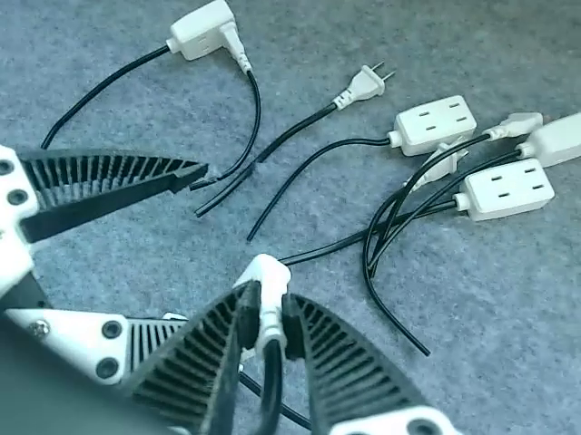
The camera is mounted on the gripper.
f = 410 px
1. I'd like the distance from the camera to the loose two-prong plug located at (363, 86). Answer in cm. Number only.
30.0
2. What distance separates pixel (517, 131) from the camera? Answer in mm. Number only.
269
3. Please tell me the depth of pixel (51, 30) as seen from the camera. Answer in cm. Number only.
35.6
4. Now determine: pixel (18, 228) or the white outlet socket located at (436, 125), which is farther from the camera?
white outlet socket located at (436, 125)
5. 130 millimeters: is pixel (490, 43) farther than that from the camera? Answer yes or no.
yes
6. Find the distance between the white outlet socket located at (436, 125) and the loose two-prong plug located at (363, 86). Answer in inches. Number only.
2.4
